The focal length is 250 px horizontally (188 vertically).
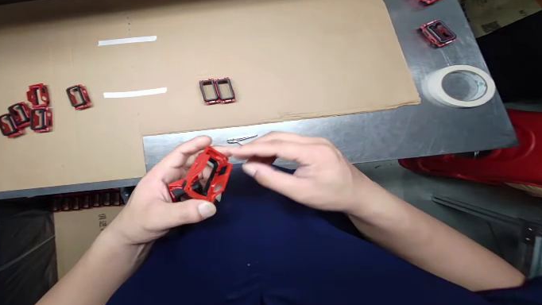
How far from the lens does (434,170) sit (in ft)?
4.547

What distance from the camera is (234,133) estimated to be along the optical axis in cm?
48.8

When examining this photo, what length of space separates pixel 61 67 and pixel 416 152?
754 millimetres

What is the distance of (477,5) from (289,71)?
123.3cm

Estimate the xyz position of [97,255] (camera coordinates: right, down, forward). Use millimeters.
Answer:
(-167, 131, 254)

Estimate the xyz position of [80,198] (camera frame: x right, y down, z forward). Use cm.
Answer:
(-63.8, 21.5, 81.5)

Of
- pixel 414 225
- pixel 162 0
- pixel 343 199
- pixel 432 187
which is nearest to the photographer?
pixel 343 199

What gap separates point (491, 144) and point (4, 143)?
96.5cm

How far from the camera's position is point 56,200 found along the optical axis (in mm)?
797

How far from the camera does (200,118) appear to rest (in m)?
0.482

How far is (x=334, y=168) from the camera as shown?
24.2cm

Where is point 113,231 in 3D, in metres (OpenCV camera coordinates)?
(-0.148, 0.098, 0.243)

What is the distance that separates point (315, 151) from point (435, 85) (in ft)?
1.465

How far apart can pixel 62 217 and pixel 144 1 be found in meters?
0.924

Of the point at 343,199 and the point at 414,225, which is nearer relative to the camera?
the point at 343,199

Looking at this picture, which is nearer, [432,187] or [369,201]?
[369,201]

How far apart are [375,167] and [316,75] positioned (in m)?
1.119

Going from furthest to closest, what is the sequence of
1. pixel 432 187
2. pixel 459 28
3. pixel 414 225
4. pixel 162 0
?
pixel 432 187 → pixel 459 28 → pixel 162 0 → pixel 414 225

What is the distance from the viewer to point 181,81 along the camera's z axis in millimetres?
463

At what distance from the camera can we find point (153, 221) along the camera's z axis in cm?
21.7

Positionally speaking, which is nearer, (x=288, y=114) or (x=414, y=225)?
(x=414, y=225)

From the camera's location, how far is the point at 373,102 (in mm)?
534

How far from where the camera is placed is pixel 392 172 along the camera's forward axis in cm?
150.7
